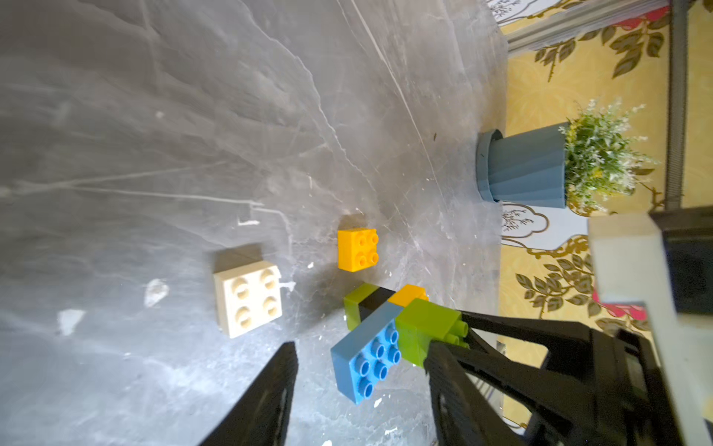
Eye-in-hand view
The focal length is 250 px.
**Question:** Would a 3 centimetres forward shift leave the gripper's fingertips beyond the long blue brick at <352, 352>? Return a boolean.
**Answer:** False

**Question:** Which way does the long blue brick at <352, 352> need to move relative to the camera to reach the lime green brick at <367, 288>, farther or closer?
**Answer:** Farther

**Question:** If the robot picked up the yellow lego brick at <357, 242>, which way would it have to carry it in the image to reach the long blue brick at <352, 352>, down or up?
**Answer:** Down

